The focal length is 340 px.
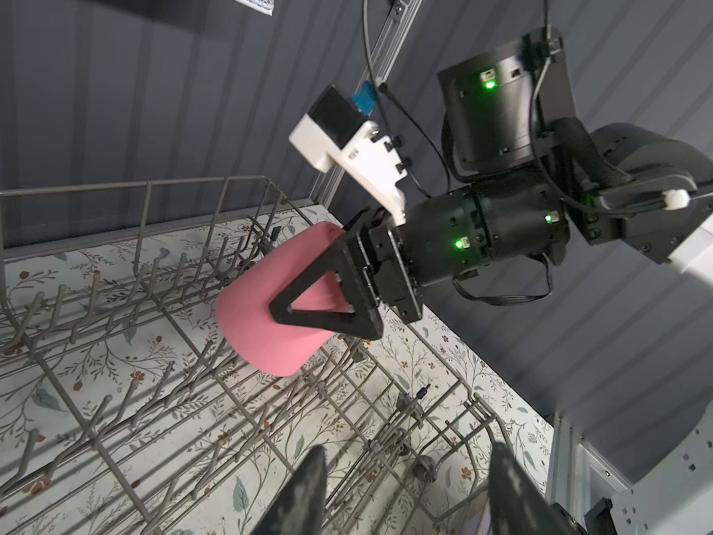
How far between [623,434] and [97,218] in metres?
0.977

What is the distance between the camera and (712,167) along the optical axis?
162 mm

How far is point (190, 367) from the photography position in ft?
1.476

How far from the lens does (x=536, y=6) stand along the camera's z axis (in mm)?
536

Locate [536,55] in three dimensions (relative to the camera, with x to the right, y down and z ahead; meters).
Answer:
(0.100, -0.109, 0.176)

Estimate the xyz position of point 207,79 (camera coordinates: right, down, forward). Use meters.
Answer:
(-0.200, -0.244, 0.510)

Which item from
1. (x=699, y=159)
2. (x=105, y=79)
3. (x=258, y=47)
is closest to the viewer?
(x=699, y=159)

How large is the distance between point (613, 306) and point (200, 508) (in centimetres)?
67.8

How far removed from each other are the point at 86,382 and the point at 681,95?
0.846 meters

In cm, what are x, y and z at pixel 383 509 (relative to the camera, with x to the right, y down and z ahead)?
(3.7, 27.7, 41.8)

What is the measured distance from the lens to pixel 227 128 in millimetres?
589

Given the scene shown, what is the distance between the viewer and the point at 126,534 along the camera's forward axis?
1.066 ft

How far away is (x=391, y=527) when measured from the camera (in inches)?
15.99

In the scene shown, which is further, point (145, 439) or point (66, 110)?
point (66, 110)

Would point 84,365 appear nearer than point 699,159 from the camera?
No

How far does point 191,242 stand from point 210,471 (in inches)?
13.34

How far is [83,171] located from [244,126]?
224 mm

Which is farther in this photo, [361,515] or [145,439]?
[361,515]

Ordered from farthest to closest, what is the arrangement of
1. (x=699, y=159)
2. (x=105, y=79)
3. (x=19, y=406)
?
(x=105, y=79) → (x=19, y=406) → (x=699, y=159)

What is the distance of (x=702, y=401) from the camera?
0.524 meters

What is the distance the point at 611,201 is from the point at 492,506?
0.556 ft

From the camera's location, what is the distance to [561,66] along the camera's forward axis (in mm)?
175

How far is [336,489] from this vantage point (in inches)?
15.48
